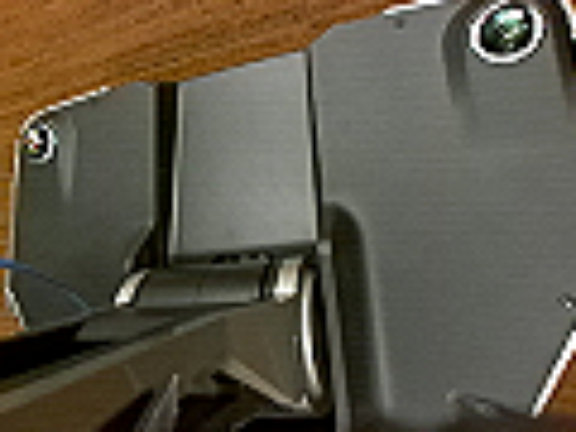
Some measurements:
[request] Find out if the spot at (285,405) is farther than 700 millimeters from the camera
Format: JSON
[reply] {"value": false}
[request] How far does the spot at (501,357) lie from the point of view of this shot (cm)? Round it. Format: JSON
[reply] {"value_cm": 37}
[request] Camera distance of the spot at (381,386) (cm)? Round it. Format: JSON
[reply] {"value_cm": 38}
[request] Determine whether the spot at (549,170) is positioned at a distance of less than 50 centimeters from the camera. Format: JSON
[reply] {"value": true}
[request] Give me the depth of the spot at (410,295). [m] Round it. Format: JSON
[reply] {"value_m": 0.39}
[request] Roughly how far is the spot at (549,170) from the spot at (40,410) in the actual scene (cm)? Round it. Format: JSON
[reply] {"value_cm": 40}
